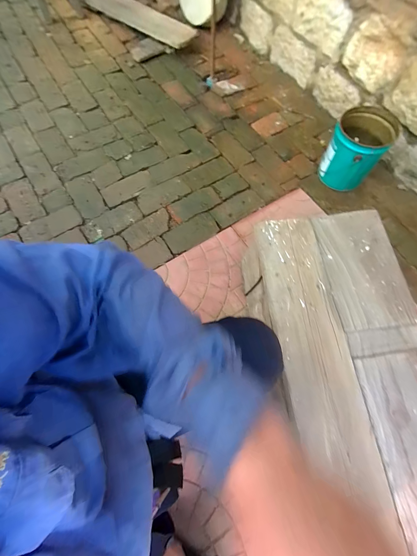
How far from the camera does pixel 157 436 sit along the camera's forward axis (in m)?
0.398

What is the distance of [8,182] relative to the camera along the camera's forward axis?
107.9 centimetres

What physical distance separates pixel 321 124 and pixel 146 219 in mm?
1085

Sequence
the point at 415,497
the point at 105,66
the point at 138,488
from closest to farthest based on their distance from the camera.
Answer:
the point at 138,488 → the point at 415,497 → the point at 105,66

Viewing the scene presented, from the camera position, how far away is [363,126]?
103.6cm

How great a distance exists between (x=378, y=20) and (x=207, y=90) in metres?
0.834

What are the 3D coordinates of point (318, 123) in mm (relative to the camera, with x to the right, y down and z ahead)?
(599, -845, 1318)

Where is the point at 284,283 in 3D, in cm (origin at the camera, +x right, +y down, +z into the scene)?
(20.0, 1.3, 63.6)

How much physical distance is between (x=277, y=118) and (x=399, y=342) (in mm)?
1293

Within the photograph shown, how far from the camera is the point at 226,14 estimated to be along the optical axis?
1.661 metres

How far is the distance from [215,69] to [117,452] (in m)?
1.961

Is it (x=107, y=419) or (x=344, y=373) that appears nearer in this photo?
(x=107, y=419)

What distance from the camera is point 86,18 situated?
160.8 cm

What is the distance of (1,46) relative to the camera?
148.8 centimetres

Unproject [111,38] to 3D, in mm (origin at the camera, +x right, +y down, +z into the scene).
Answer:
(-662, -1629, 1658)

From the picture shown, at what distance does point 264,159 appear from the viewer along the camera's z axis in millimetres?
1223

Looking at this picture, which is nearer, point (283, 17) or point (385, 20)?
point (385, 20)

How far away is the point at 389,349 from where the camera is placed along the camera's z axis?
1.922 ft

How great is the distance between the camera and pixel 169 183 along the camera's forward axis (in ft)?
3.660

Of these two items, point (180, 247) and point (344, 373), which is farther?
point (180, 247)

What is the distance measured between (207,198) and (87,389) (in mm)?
935

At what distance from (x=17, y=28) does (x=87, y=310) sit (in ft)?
7.204

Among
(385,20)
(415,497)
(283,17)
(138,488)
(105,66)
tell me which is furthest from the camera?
(105,66)
